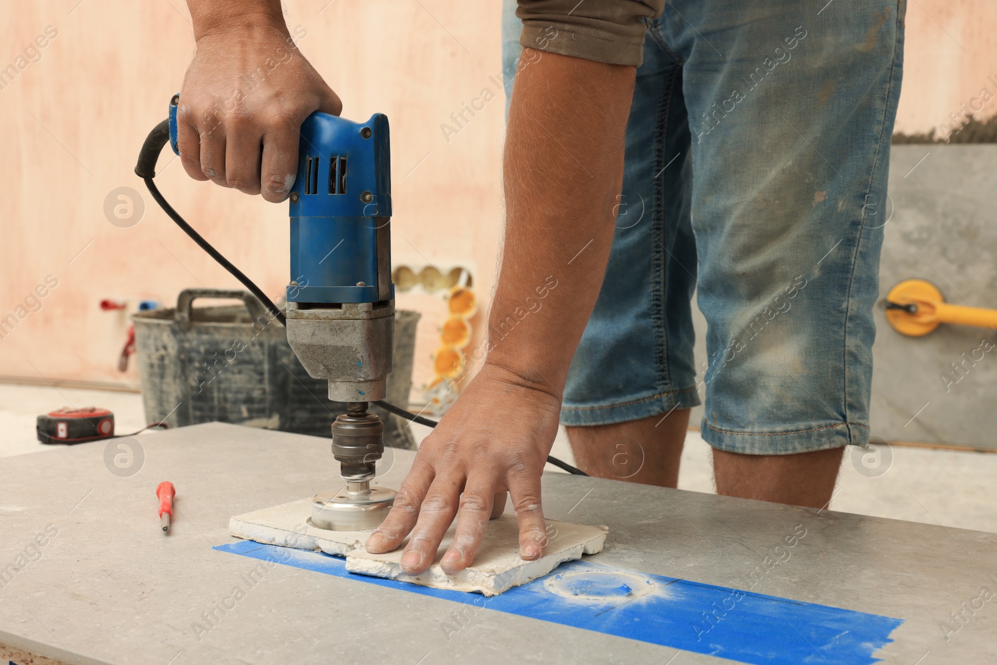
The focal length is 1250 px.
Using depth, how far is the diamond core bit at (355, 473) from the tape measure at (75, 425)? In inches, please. 28.4 in
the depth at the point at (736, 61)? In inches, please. 42.4 in
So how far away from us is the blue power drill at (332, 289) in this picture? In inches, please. 34.9 in
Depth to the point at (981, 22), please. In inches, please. 80.9 in
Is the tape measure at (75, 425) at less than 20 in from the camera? no
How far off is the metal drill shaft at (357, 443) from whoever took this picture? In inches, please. 36.0 in
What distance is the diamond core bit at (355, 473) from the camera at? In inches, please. 36.8 in
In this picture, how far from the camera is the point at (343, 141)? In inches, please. 34.3 in
